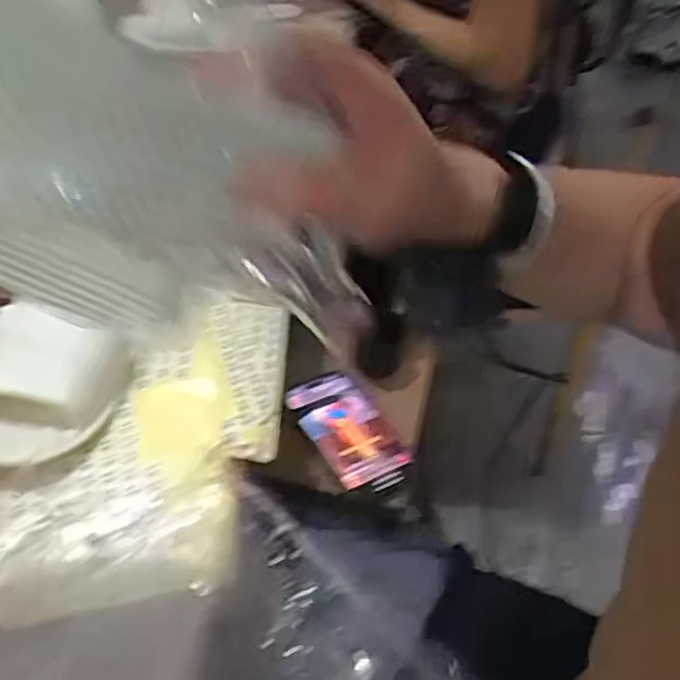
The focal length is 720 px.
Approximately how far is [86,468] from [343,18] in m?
0.903

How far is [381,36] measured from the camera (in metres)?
1.161

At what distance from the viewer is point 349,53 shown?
10.30 inches

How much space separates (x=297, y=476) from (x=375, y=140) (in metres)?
0.488

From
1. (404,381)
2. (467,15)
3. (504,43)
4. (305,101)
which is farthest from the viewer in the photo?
(504,43)

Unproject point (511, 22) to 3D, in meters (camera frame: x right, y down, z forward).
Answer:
(0.254, -0.470, 1.064)

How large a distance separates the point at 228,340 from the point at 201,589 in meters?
0.220

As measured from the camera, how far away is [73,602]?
41.5 centimetres

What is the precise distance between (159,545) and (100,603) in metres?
0.046

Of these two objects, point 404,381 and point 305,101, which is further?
point 404,381

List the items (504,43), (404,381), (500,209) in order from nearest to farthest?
(500,209) → (404,381) → (504,43)

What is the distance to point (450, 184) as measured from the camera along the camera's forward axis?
1.087ft

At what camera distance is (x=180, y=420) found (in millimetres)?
530

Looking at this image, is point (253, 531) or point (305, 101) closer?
point (305, 101)

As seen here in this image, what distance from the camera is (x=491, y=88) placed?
3.417 ft

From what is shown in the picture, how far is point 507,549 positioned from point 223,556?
0.935 m

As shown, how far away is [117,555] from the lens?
1.428 feet

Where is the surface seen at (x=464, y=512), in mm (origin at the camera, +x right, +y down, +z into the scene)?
(220, 305, 1269)

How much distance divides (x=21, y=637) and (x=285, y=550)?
154mm

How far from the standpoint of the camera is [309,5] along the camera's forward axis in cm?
114.6

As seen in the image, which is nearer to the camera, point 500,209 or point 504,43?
point 500,209

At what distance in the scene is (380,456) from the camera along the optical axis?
0.727 m

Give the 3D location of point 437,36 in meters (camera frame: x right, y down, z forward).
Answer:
(0.141, -0.440, 1.041)
